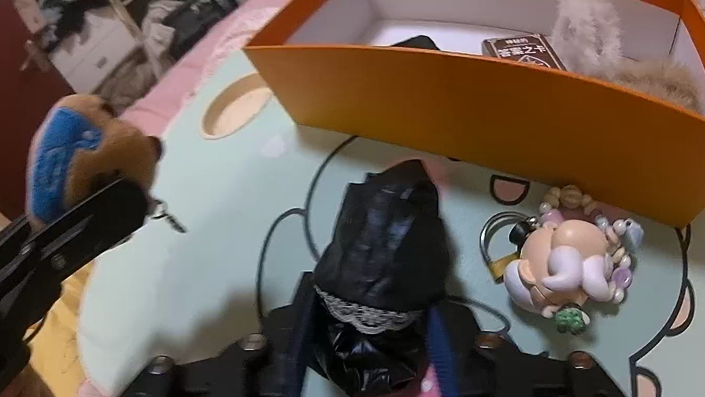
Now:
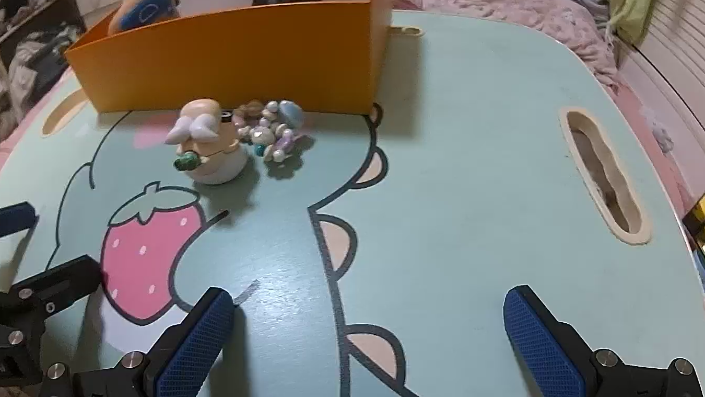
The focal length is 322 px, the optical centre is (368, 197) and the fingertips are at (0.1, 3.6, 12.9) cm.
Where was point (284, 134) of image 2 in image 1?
[622, 263]
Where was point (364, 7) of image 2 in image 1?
out of view
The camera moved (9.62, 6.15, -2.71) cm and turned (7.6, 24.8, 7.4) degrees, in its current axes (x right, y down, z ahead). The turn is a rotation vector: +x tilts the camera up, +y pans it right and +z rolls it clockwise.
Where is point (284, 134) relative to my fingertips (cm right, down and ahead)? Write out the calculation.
Match in image 1: (622, 263)
Lens distortion: too large to triangulate
Depth by eye ≈ 15.2 cm
Right of the camera = (x - centre x) * depth / focal length = (284 - 368) * 15.2 / 322 = -4.0 cm
Down from the camera = (y - centre y) * depth / focal length = (134 - 197) * 15.2 / 322 = -3.0 cm
Offset = (right, down, depth) - fingertips = (-4.0, -3.0, 15.2) - (0.1, 3.6, 12.9) = (-4.1, -6.6, 2.3) cm
If I closed now, would that point be between the fingertips? no
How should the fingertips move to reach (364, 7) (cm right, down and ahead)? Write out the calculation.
Match in image 1: out of view, so can't triangulate
Depth by eye ≈ 12.4 cm
Right of the camera ≈ -0.2 cm
Down from the camera ≈ -8.3 cm
Offset = (right, down, depth) - fingertips = (-0.2, -8.3, 12.4) - (0.1, 3.6, 12.9) = (-0.3, -11.9, -0.5) cm
If I closed now, would that point be between the fingertips? no
